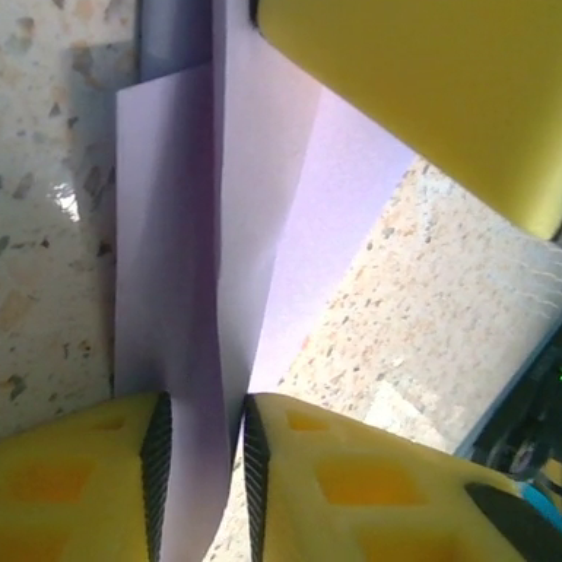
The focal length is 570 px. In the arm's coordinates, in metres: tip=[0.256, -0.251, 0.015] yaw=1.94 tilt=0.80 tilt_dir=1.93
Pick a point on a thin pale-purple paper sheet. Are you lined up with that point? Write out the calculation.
Thin pale-purple paper sheet: pixel (257, 181)
Where the gripper would land if lowered vertically: (191, 409)
Gap right in the picture: about 0.013 m
Gap up in the picture: about 0.038 m
Picture right, in the arm's axes = (cos(yaw), sin(yaw)) = (cos(1.94), sin(1.94)) = (-0.361, 0.933)
Picture up, in the arm's axes = (-sin(yaw), cos(yaw)) = (-0.933, -0.361)
Move = gap right * picture right + gap up * picture up = 0.013 * (-0.361, 0.933) + 0.038 * (-0.933, -0.361) = (-0.040, -0.002) m
Goal = tip + move = (0.256, -0.251) + (-0.040, -0.002) = (0.216, -0.253) m
Distance to move = sqrt((-0.040)^2 + (-0.002)^2) = 0.040 m
Lined up (within 0.02 m)? 0.040 >= 0.02, so no
